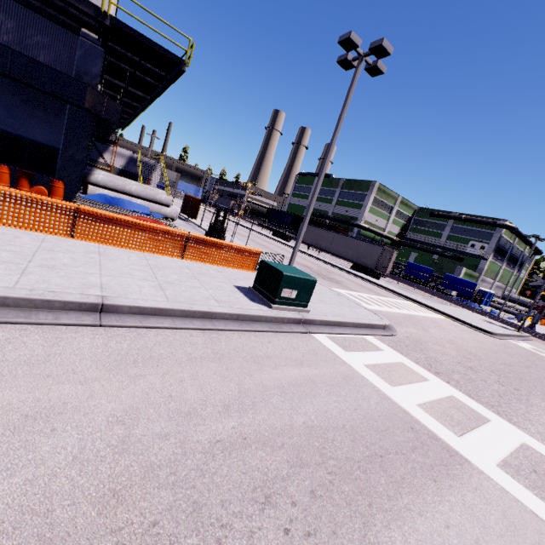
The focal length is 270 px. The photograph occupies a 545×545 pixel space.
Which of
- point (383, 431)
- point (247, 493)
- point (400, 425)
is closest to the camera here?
point (247, 493)

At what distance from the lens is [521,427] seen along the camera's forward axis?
6195 mm

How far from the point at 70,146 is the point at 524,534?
1891 centimetres

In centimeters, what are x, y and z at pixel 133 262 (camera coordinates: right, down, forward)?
(-396, -28, 775)

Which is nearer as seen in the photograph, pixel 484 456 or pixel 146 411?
pixel 146 411

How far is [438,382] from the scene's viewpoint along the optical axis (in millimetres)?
7203

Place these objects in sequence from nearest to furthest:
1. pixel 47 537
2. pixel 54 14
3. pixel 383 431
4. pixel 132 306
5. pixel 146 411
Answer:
1. pixel 47 537
2. pixel 146 411
3. pixel 383 431
4. pixel 132 306
5. pixel 54 14

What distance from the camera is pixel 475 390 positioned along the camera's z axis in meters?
7.53

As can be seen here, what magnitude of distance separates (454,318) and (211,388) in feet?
68.1

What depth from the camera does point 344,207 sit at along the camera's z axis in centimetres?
5497

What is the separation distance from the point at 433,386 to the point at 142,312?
711cm

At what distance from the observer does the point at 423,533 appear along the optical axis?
2.93 meters

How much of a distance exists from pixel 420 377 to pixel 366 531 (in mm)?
5262

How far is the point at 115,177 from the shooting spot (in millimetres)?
20031

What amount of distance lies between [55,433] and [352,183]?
5787 cm

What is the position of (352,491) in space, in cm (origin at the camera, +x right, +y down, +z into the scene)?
(92, 253, 314)

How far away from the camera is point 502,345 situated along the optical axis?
16.1 metres

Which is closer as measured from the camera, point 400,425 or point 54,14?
point 400,425

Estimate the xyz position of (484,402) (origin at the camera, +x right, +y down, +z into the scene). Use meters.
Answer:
(5.37, 3.30, 6.92)

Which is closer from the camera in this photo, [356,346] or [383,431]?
[383,431]

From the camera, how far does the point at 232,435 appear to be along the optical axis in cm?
336

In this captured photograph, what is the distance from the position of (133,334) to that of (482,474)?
6.04 metres

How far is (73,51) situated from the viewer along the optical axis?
12.5 m
